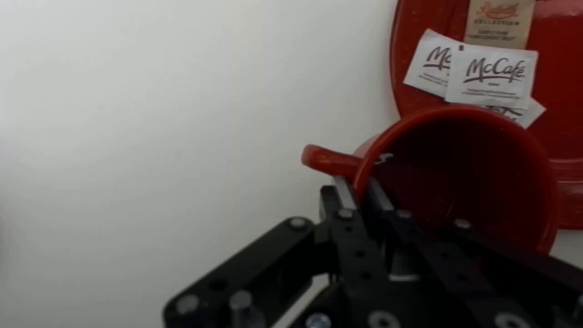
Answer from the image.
which of the handle at x=326, y=156 and the brown packet at x=499, y=28 does the camera see from farther away
Answer in a sentence.

The brown packet is the farther one.

which of the point at x=226, y=190 and the point at x=473, y=33 does the camera see from farther away
Answer in a sentence.

The point at x=226, y=190 is the farther one.

which of the point at x=163, y=20 and the point at x=429, y=48 does the camera see from farther away
Answer in a sentence.

The point at x=163, y=20 is the farther one.

which of the point at x=444, y=191 and the point at x=140, y=44 does the camera see from farther away
Answer in a sentence.

The point at x=140, y=44 is the farther one.

